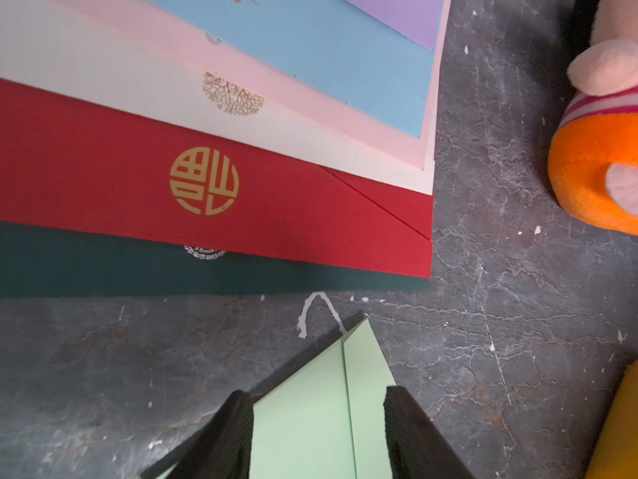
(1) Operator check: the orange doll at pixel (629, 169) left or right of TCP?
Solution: right
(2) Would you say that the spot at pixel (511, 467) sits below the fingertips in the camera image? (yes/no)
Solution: Yes.
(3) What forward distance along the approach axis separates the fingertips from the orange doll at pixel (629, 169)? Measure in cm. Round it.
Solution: 8
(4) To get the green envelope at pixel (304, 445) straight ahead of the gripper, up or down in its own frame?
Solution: down
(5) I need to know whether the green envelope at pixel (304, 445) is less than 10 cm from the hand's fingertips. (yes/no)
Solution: Yes.
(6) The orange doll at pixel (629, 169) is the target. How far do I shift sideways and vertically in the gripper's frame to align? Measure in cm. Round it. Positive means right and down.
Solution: [15, -6]
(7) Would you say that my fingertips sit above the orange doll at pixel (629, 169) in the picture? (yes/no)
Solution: No.
